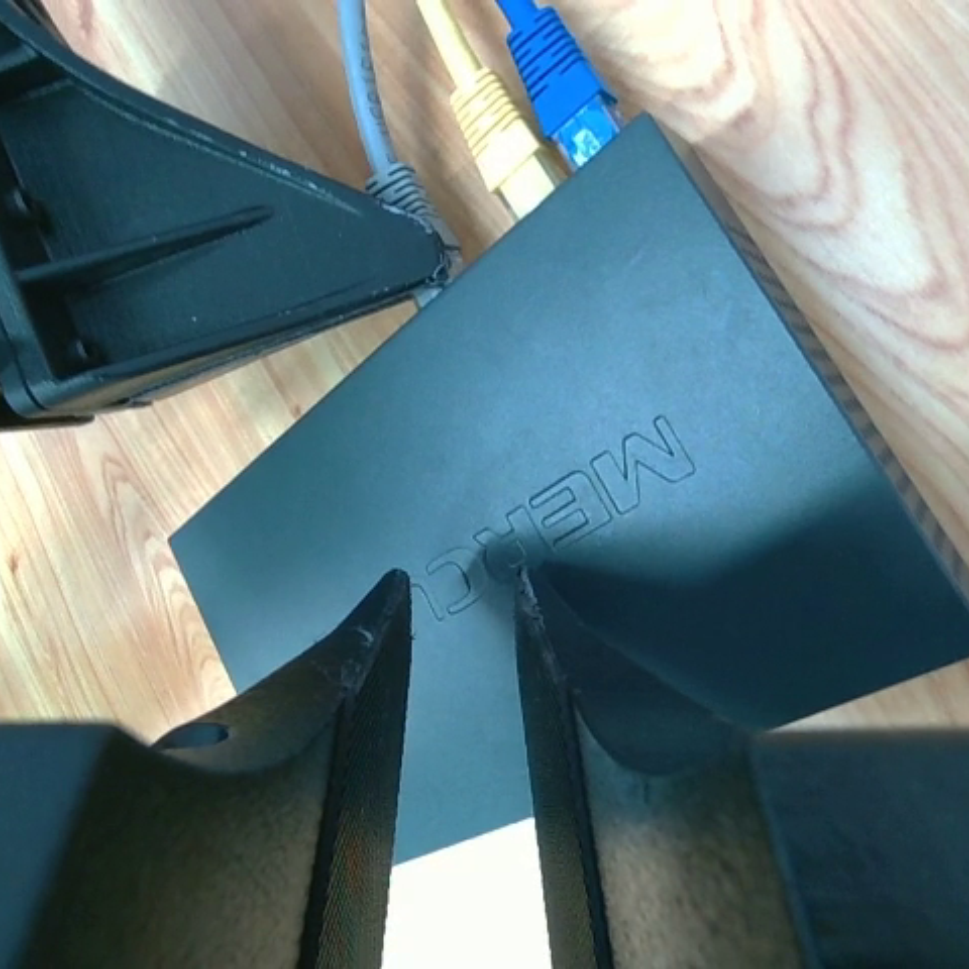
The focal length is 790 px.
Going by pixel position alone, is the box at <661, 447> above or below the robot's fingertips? above
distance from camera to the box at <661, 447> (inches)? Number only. 5.2
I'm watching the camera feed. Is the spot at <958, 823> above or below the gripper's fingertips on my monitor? below
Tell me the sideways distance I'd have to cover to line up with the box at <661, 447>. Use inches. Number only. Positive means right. 1.3
